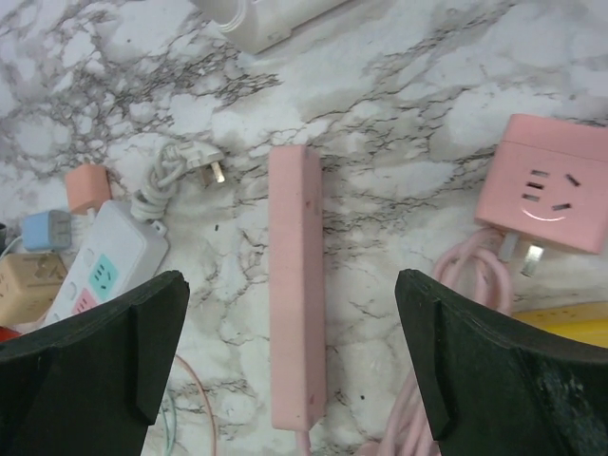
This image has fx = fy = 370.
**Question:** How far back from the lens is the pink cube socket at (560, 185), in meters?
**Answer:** 0.181

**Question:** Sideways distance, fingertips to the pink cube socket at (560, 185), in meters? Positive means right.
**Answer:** 0.132

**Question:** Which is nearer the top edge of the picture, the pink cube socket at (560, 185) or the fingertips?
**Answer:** the pink cube socket at (560, 185)

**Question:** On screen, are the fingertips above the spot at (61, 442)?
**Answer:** yes

